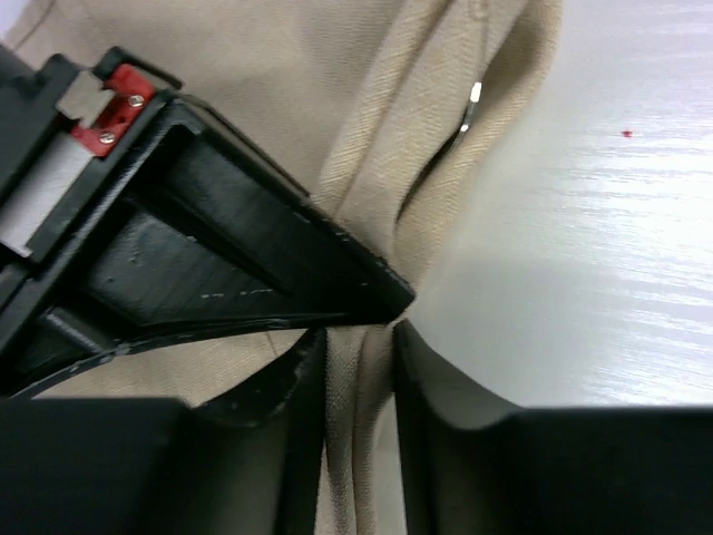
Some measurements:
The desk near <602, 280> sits 13 centimetres from the camera.
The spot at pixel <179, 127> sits 10 centimetres from the camera.
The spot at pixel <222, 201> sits 11 centimetres from the camera.
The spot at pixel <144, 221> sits 11 centimetres from the camera.
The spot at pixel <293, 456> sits 7 centimetres from the camera.
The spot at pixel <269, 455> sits 6 centimetres from the camera.
